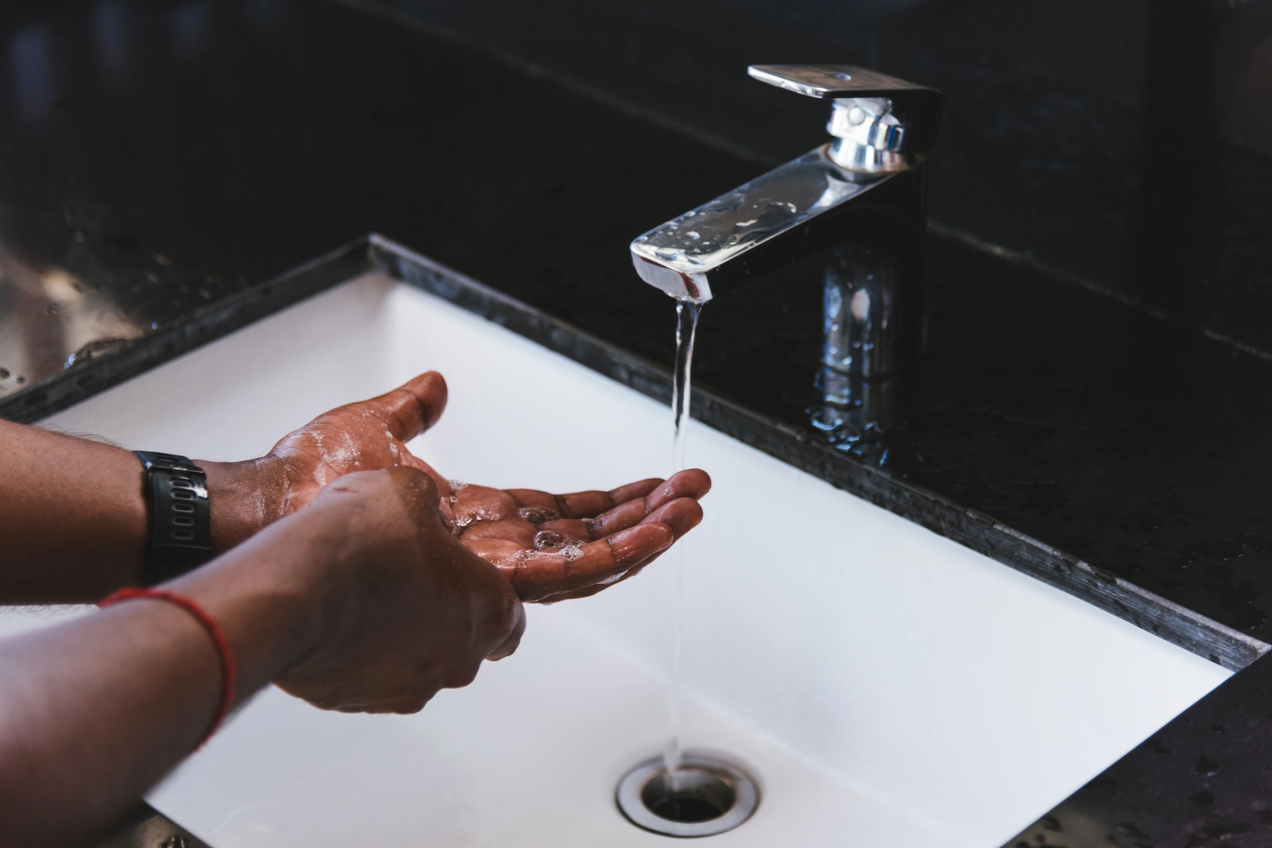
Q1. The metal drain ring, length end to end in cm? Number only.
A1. 6.7

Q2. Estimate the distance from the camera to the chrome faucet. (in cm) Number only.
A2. 92.2

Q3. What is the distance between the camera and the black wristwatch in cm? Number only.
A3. 89.0

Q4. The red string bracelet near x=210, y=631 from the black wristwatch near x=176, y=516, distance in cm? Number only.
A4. 19.3

